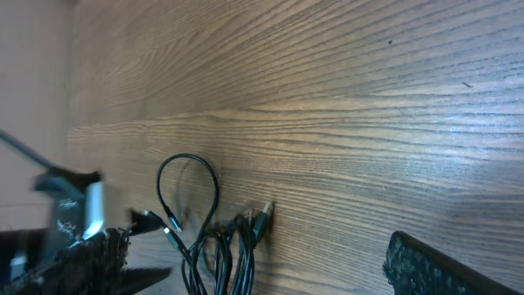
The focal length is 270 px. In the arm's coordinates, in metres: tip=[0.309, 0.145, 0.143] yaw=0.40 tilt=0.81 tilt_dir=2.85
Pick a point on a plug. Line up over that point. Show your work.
Plug: at (263, 220)
Going straight down, the gripper lands at: (380, 198)
Offset right in the image ~ -0.114 m
Offset up in the image ~ -0.034 m
Image right, in the arm's axes = (cos(yaw), sin(yaw)) = (cos(0.40), sin(0.40)) = (0.921, 0.389)
Image up, in the arm's axes = (-sin(yaw), cos(yaw)) = (-0.389, 0.921)
Move = offset right * image right + offset up * image up = -0.114 * (0.921, 0.389) + (-0.034) * (-0.389, 0.921) = (-0.092, -0.076) m
Target = tip + move = (0.309, 0.145) + (-0.092, -0.076) = (0.217, 0.069) m
Length of the move = sqrt((-0.092)**2 + (-0.076)**2) = 0.119 m
Lined up before moving (within 0.02 m)? 0.119 >= 0.02, so no
